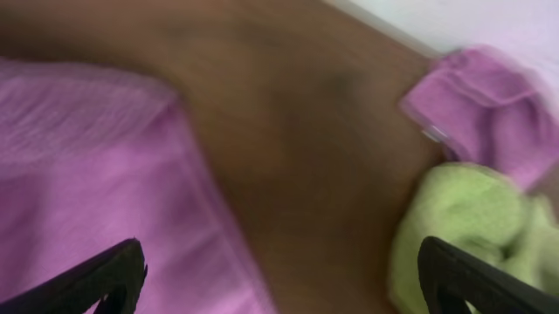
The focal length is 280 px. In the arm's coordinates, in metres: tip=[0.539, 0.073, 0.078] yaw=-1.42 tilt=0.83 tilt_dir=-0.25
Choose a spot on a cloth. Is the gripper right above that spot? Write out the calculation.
Cloth: pixel (106, 178)
Where the gripper would land: (222, 254)
Offset right in the picture ≈ -0.066 m
Offset up in the picture ≈ 0.038 m
Picture right, in the arm's axes = (cos(yaw), sin(yaw)) = (cos(-1.42), sin(-1.42)) = (0.150, -0.989)
Picture up, in the arm's axes = (-sin(yaw), cos(yaw)) = (0.989, 0.150)
Move = offset right * picture right + offset up * picture up = -0.066 * (0.150, -0.989) + 0.038 * (0.989, 0.150) = (0.028, 0.071) m
Target = tip + move = (0.539, 0.073) + (0.028, 0.071) = (0.567, 0.144) m
Distance to move = sqrt(0.028^2 + 0.071^2) = 0.076 m
Lined up (within 0.02 m)? 0.076 >= 0.02, so no
